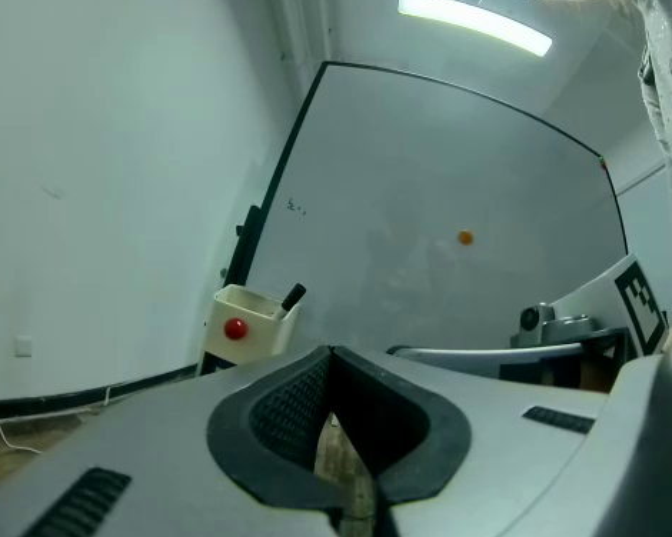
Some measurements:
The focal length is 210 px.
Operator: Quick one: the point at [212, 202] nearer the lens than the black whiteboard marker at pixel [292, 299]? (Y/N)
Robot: N
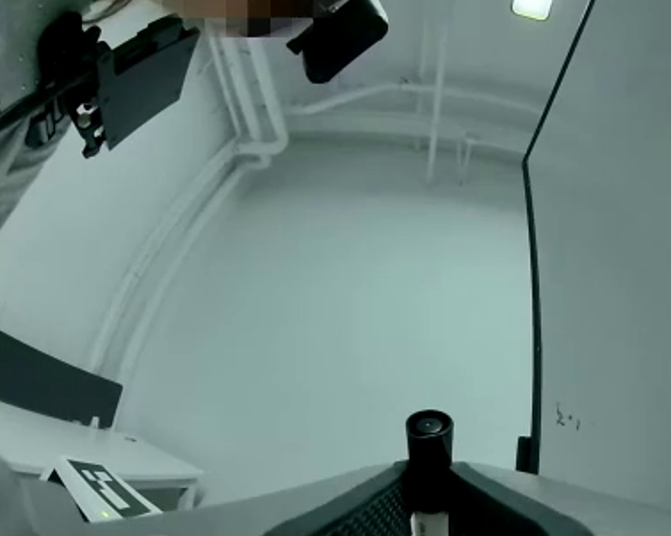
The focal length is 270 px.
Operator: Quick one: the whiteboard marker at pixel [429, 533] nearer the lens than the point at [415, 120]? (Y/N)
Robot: Y
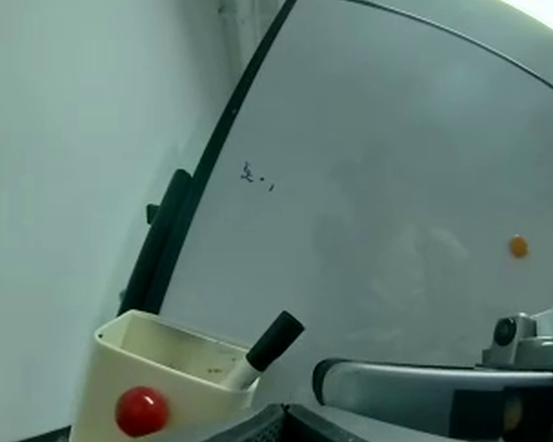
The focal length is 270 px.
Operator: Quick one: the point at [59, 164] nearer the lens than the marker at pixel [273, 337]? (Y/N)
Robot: N
